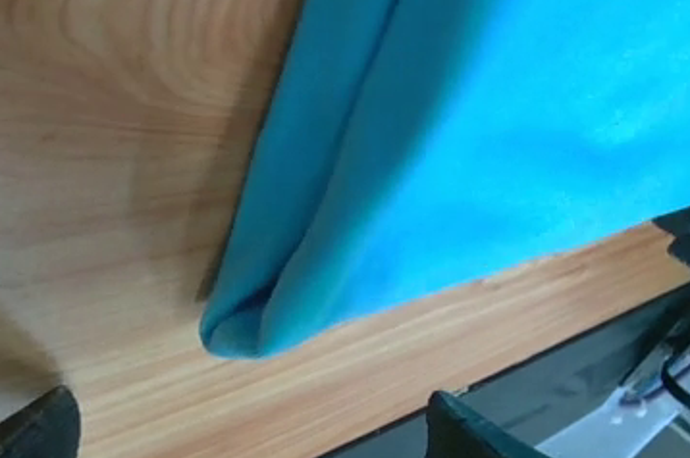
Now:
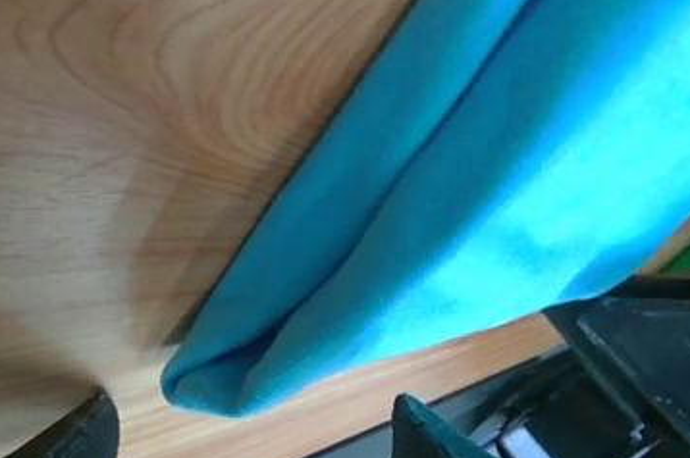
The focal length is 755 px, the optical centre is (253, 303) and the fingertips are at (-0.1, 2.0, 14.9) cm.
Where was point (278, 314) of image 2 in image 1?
[279, 257]
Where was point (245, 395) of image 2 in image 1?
[264, 337]
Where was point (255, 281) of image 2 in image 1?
[256, 228]
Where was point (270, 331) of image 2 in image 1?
[275, 275]
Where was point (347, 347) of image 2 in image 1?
[340, 283]
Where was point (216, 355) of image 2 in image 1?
[237, 303]
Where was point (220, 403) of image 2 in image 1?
[246, 347]
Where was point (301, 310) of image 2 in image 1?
[297, 251]
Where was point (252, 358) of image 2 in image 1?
[263, 301]
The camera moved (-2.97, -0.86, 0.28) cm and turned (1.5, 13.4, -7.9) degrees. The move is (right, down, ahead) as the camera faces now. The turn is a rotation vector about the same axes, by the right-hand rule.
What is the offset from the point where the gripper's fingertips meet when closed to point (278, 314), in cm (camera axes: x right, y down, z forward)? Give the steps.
Match in image 1: (279, 257)
Lens distortion: small
Corrected for the turn = (279, 257) rotated by (-1.5, -13.4, 7.9) degrees = (106, 268)
Shift in x = 106 - 278 = -172 px
Pixels from centre = 106 - 253 = -147 px
Depth = (focal length × move right - pixels from centre × move ahead) / shift = (755 × (-2.97) - (-147) × 0.28) / (-172) = (-2242.35 - (-41.16)) / (-172) = -2201.19 / (-172) = 12.8 cm
Right of the camera = (x - centre x) × depth / focal length = (278 - 253) × 12.8 / 755 = 0.4 cm
Down from the camera = (y - centre y) × depth / focal length = (314 - 303) × 12.8 / 755 = 0.2 cm
Offset = (right, down, depth) - fingertips = (0.4, 0.2, 12.8) - (-0.1, 2.0, 14.9) = (0.5, -1.8, -2.1) cm
Between the fingers? no
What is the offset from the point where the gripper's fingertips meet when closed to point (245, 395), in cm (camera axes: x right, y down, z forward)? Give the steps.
Match in image 1: (264, 337)
Lens distortion: small
Corrected for the turn = (264, 337) rotated by (-1.5, -13.4, 7.9) degrees = (79, 347)
Shift in x = 79 - 245 = -166 px
Pixels from centre = 79 - 253 = -174 px
Depth = (focal length × move right - pixels from centre × move ahead) / shift = (755 × (-2.97) - (-174) × 0.28) / (-166) = (-2242.35 - (-48.72)) / (-166) = -2193.63 / (-166) = 13.2 cm
Right of the camera = (x - centre x) × depth / focal length = (245 - 253) × 13.2 / 755 = -0.1 cm
Down from the camera = (y - centre y) × depth / focal length = (395 - 303) × 13.2 / 755 = 1.6 cm
Offset = (right, down, depth) - fingertips = (-0.1, 1.6, 13.2) - (-0.1, 2.0, 14.9) = (0.0, -0.4, -1.7) cm
Between the fingers? maybe
